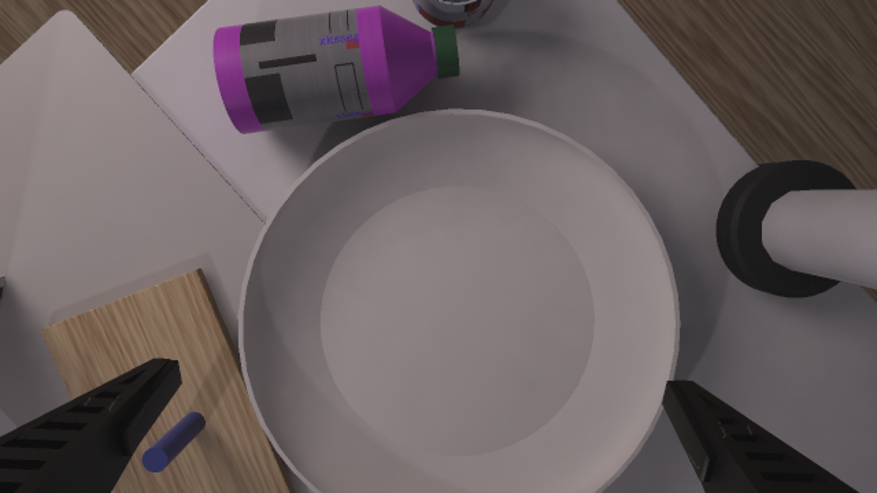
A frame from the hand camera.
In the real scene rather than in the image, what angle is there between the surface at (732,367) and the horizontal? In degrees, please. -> 0 deg
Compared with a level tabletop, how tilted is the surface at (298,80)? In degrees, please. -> 20 deg
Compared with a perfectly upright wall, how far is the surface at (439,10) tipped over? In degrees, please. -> 0 deg
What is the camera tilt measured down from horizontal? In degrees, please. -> 85 deg
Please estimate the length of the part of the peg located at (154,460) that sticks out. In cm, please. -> 5.8 cm
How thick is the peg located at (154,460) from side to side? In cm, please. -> 1.5 cm
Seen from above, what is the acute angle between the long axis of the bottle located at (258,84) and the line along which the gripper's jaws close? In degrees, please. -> 10 deg
